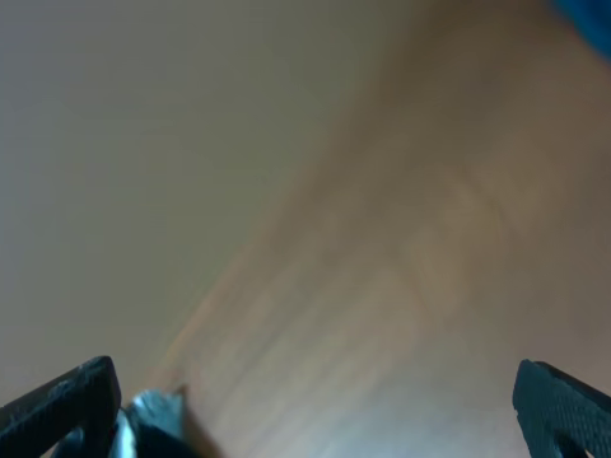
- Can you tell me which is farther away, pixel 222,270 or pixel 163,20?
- I'd go with pixel 222,270.
